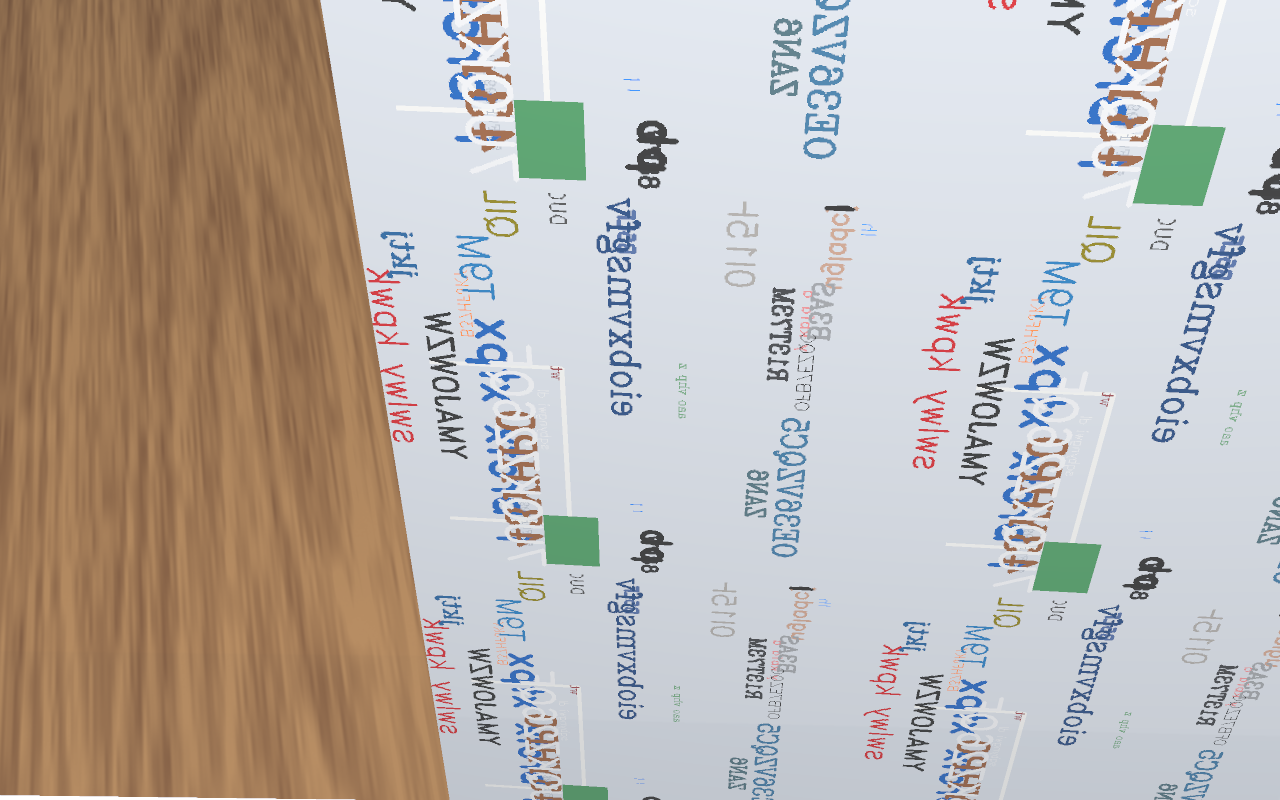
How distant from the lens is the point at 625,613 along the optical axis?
1.011 ft

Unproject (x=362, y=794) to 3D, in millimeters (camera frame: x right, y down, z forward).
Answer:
(-74, 105, 437)

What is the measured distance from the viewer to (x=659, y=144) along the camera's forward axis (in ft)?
0.761

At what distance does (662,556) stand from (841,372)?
0.182 ft

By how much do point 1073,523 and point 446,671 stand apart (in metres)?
0.125

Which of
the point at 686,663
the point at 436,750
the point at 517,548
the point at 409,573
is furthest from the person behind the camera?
the point at 409,573

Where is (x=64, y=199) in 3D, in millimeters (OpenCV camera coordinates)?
(-216, -75, 619)

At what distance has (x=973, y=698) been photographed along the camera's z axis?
1.046 ft

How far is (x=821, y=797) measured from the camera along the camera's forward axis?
1.140 feet

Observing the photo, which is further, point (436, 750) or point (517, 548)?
point (436, 750)

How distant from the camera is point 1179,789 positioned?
336 millimetres

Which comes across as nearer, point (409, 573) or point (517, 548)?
point (517, 548)

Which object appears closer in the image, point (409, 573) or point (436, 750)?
point (436, 750)

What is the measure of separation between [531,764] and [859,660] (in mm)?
78

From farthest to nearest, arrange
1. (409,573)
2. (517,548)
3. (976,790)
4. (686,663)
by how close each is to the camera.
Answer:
(409,573) > (976,790) > (686,663) > (517,548)

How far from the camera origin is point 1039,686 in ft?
1.032

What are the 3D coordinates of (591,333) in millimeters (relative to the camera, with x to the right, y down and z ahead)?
(-8, -10, 258)

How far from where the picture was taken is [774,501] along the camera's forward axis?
0.928 ft

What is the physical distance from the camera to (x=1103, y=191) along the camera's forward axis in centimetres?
23.2

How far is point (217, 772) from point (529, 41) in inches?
11.17

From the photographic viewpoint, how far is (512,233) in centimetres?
24.5

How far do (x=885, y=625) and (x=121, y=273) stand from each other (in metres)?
0.376

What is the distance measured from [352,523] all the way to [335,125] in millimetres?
210
